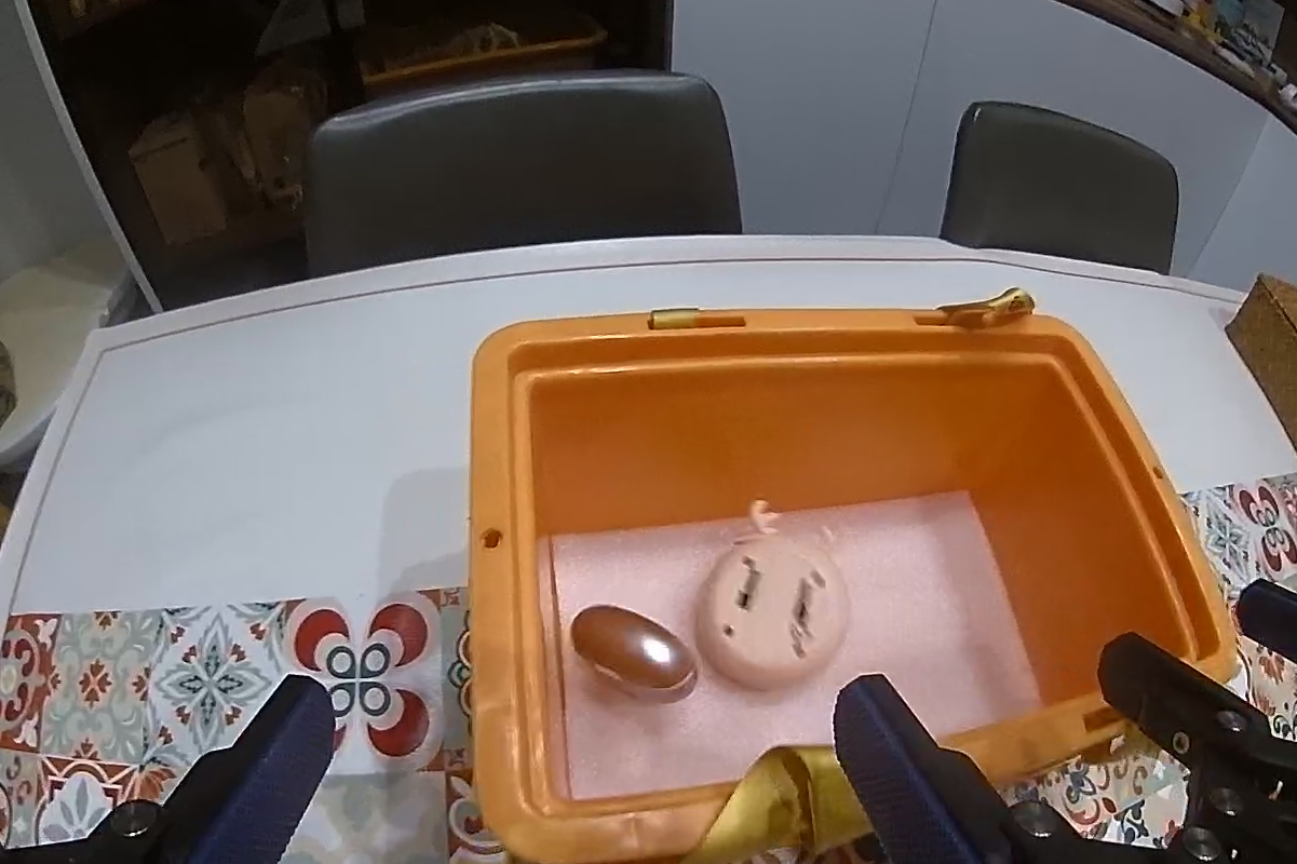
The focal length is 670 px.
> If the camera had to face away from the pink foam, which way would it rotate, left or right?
Left.
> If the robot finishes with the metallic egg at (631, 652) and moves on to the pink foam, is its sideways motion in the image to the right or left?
Right.
